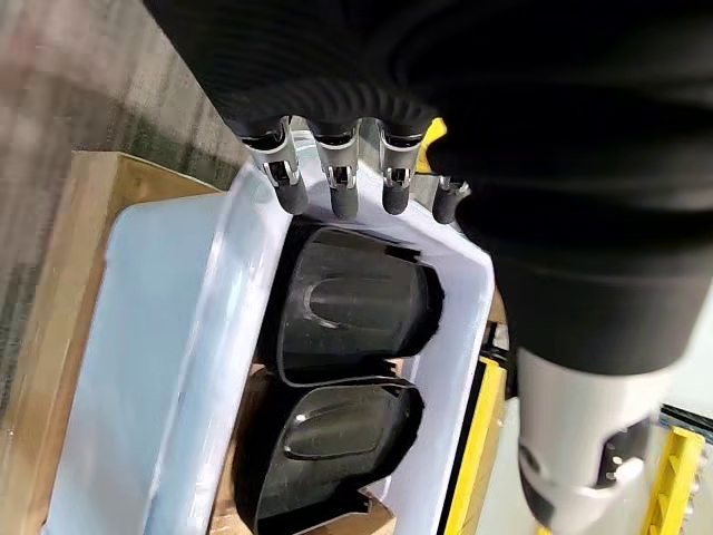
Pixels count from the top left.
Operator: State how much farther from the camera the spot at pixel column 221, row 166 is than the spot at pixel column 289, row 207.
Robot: roughly 500 millimeters
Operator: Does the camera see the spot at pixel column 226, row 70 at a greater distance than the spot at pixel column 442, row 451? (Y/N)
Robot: N
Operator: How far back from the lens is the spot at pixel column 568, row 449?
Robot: roughly 68 millimeters
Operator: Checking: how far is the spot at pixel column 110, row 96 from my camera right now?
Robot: roughly 511 millimeters
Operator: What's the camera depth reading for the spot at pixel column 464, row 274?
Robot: roughly 476 millimeters
